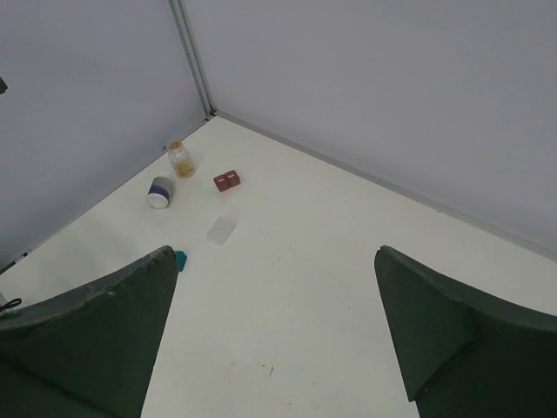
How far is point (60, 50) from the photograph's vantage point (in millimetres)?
721

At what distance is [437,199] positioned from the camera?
747 millimetres

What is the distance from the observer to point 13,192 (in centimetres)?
77.1

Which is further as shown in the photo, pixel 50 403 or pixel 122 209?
pixel 122 209

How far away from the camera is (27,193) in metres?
0.796

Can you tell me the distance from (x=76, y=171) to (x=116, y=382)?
92.1 cm

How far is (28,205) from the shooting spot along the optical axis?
808 millimetres

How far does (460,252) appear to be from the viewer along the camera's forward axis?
2.161ft

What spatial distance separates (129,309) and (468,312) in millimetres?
92

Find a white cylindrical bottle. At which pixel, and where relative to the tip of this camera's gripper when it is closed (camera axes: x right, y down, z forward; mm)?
(159,192), offset (-283, -64, 650)

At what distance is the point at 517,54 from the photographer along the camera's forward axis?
48.1cm

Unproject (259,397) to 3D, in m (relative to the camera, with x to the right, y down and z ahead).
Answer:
(-0.032, 0.295, 0.533)

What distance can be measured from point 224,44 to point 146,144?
365 mm

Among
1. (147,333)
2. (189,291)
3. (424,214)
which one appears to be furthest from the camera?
(424,214)

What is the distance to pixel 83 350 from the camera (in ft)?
0.254

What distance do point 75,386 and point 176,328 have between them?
0.593 meters

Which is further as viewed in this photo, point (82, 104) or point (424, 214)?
point (82, 104)

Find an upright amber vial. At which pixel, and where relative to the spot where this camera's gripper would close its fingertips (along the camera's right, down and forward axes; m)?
(181, 158), offset (-0.243, -0.148, 0.693)

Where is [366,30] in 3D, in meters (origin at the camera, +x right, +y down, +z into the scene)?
(0.155, -0.324, 0.601)

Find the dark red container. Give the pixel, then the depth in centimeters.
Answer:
[231,178], 82.6 centimeters
